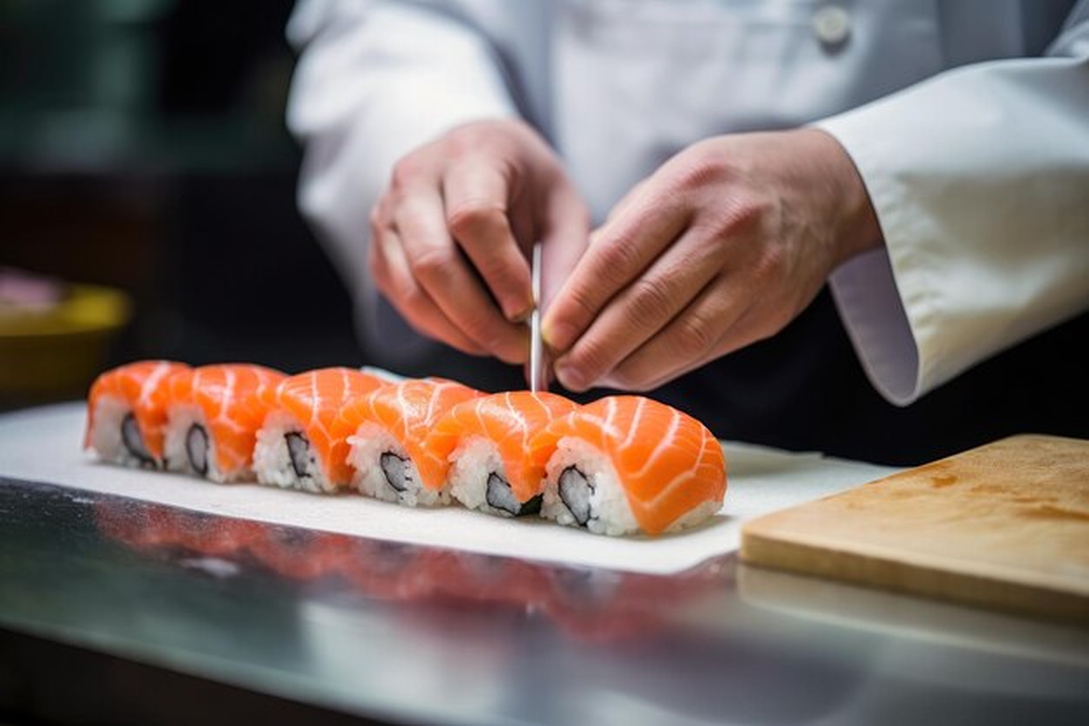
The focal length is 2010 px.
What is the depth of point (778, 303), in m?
0.66
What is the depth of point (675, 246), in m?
0.63
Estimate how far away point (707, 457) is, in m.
0.58
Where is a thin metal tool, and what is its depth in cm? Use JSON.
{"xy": [536, 328], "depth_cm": 65.8}
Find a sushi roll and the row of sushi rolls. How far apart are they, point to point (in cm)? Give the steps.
Sushi roll: at (630, 469), depth ≈ 56.8 cm
Row of sushi rolls: at (413, 444), depth ≈ 60.6 cm
Offset in the image plane ≈ 6.4 cm
Depth offset = 60.6 - 56.8 = 3.8 cm
Straight-line distance = sqrt(offset in the image plane^2 + depth offset^2) = sqrt(6.4^2 + 3.8^2) = 7.4 cm
